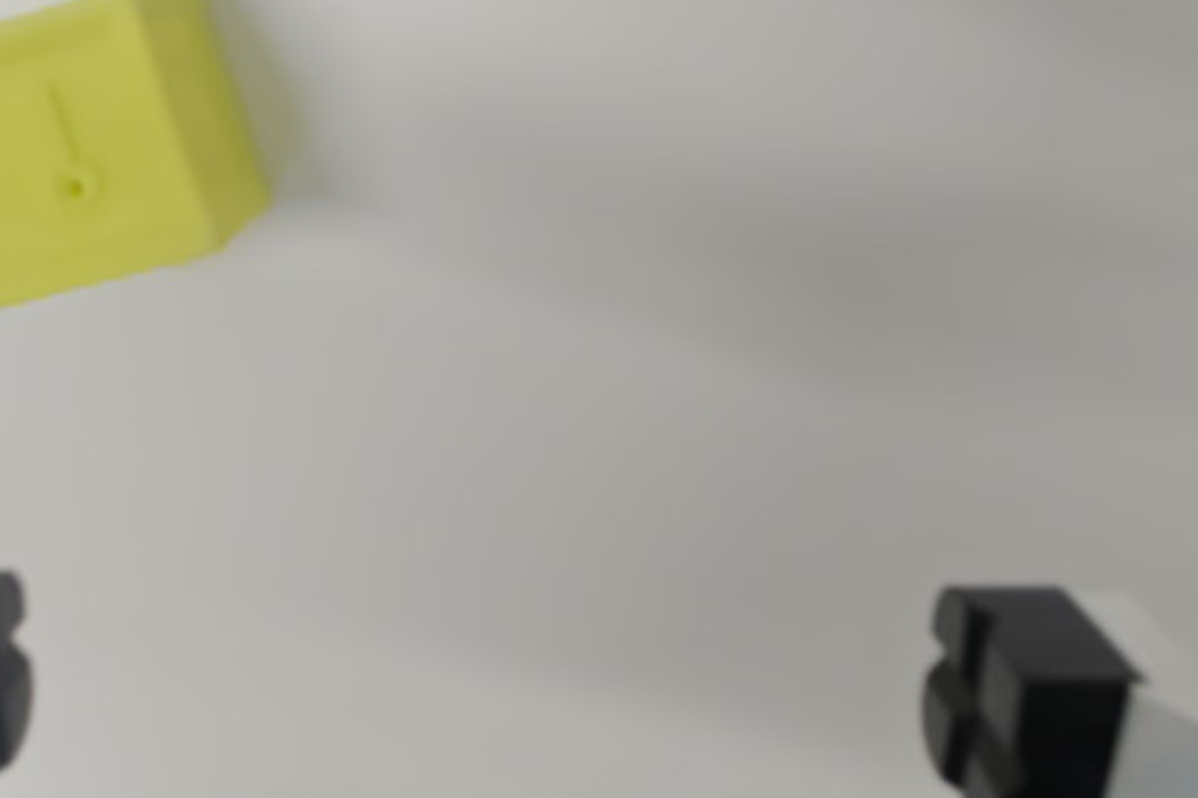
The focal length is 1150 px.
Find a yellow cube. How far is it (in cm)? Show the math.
Pixel: (78, 144)
Endpoints: (34, 14), (111, 276)
Apparent size = sqrt((111 - 34)**2 + (276 - 14)**2) = 273 px
Physical size ~ 5.2 cm
Distance from the camera = focal length * physical size / apparent size = 1150 * 5.2 / 273 = 21.9 cm
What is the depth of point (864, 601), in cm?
31.3
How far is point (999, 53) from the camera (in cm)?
27.3
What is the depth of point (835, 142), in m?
0.279
